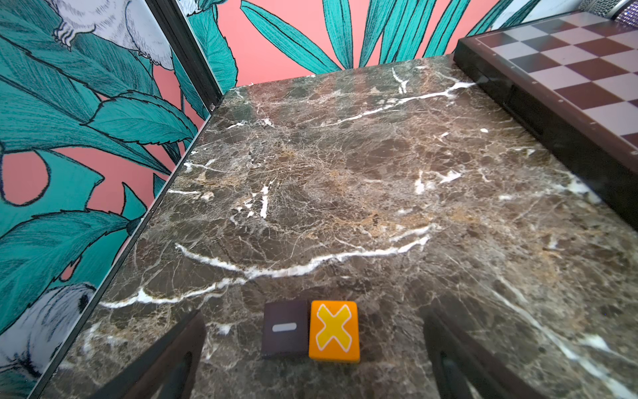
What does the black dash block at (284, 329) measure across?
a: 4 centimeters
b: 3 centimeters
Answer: b
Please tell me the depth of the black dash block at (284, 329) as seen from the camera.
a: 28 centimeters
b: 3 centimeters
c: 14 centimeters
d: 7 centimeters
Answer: c
